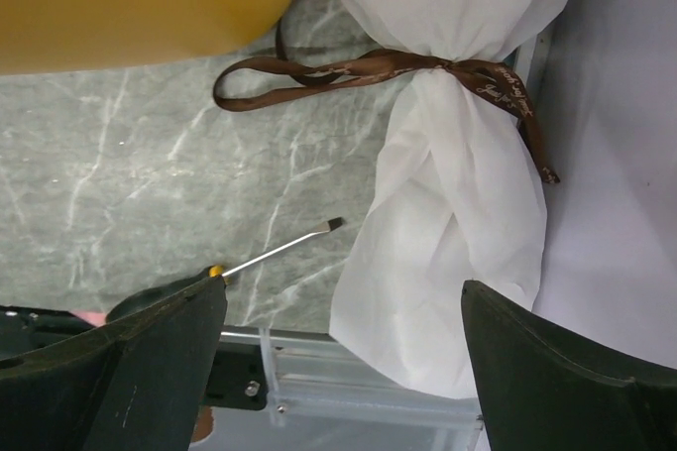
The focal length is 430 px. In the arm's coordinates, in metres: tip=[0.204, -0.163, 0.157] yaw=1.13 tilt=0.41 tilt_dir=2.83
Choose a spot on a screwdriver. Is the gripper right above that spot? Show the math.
Screwdriver: at (323, 228)
Spot straight below the gripper: (362, 162)
Gap right in the image ≈ -0.027 m
Gap up in the image ≈ -0.047 m
Image right, in the arm's axes = (cos(yaw), sin(yaw)) = (cos(1.13), sin(1.13)) = (0.427, 0.904)
Image up, in the arm's axes = (-sin(yaw), cos(yaw)) = (-0.904, 0.427)
Move = gap right × image right + gap up × image up = -0.027 × (0.427, 0.904) + (-0.047) × (-0.904, 0.427) = (0.031, -0.044) m
Goal = tip + move = (0.204, -0.163) + (0.031, -0.044) = (0.235, -0.207) m
Length of the move = √(0.031² + (-0.044)²) = 0.054 m
Lined up (within 0.02 m)? 0.054 ≥ 0.02, so no
